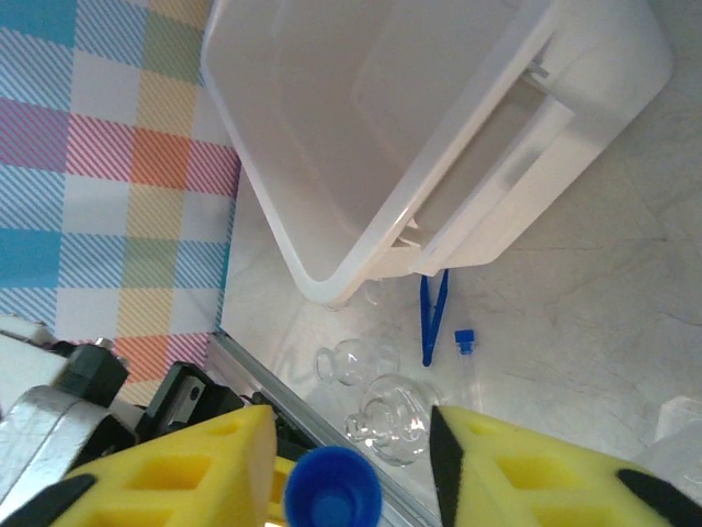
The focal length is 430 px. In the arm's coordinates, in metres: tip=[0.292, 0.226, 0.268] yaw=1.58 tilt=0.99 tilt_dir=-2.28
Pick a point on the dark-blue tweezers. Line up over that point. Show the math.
Dark-blue tweezers: at (430, 318)
Where the gripper would land: (673, 353)
Gap right in the picture ≈ -0.186 m
Gap up in the picture ≈ 0.023 m
Picture right, in the arm's axes = (cos(yaw), sin(yaw)) = (cos(1.58), sin(1.58)) = (-0.009, 1.000)
Picture up, in the arm's axes = (-sin(yaw), cos(yaw)) = (-1.000, -0.009)
Move = gap right × picture right + gap up × picture up = -0.186 × (-0.009, 1.000) + 0.023 × (-1.000, -0.009) = (-0.021, -0.186) m
Target = tip + move = (0.292, 0.226) + (-0.021, -0.186) = (0.271, 0.040) m
Length of the move = √((-0.021)² + (-0.186)²) = 0.187 m
Already lined up (within 0.02 m)? 0.187 ≥ 0.02, so no
